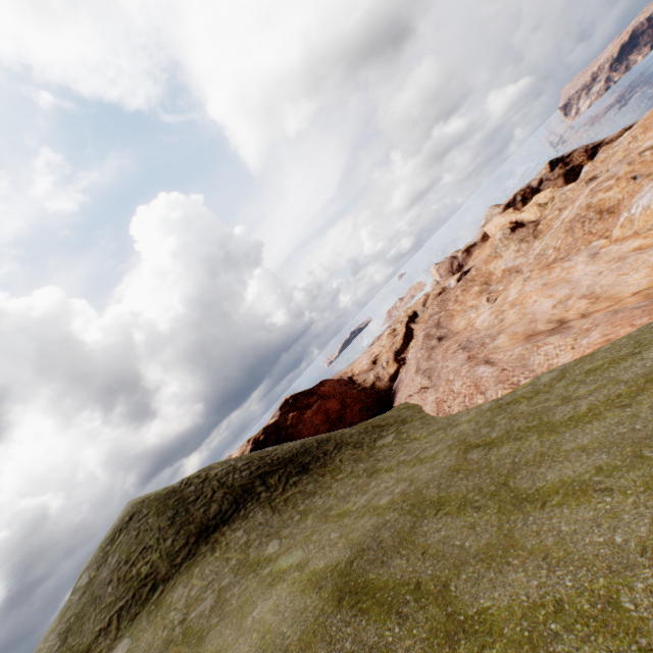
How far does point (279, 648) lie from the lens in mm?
6973

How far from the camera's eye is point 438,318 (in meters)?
37.4

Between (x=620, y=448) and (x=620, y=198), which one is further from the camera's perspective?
(x=620, y=198)

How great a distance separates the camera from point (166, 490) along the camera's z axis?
877 inches

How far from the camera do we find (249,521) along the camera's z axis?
670 inches

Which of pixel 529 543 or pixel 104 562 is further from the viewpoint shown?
pixel 104 562

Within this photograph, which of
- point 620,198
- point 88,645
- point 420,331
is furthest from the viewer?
point 420,331

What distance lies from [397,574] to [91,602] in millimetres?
18630

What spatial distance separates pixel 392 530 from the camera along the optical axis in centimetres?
912

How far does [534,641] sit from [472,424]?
32.9 ft

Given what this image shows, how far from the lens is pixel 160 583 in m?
15.8

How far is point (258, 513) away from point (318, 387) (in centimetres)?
2439

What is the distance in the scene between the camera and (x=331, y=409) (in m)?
39.0

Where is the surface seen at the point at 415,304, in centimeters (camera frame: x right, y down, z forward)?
(1713, -421, 6266)

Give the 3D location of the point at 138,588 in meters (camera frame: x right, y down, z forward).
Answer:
(-9.23, 12.84, 16.02)

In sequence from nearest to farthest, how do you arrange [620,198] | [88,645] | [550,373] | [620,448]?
[620,448], [550,373], [88,645], [620,198]

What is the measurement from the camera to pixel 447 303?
40.1 meters

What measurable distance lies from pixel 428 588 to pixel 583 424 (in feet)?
18.5

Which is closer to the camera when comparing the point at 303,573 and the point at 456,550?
the point at 456,550

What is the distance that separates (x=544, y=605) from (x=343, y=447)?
17.7 meters

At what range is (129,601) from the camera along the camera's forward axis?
51.1 ft

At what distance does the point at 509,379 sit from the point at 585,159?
80.2m

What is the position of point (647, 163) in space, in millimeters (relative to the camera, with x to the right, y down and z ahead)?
(21223, -10763, 21594)
